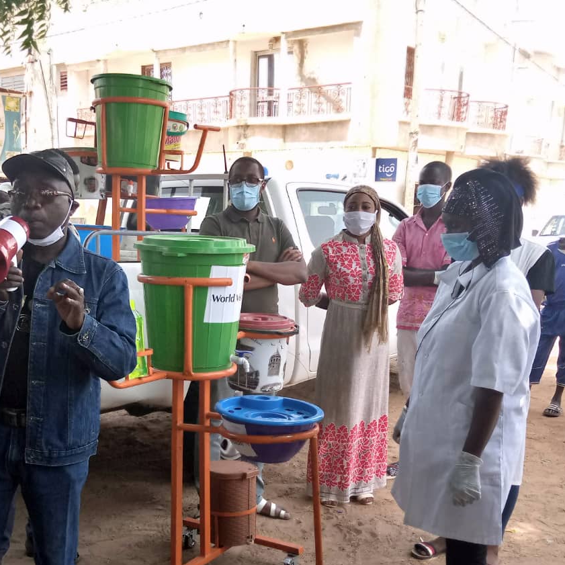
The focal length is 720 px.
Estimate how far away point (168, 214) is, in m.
5.27
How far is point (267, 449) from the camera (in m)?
3.03
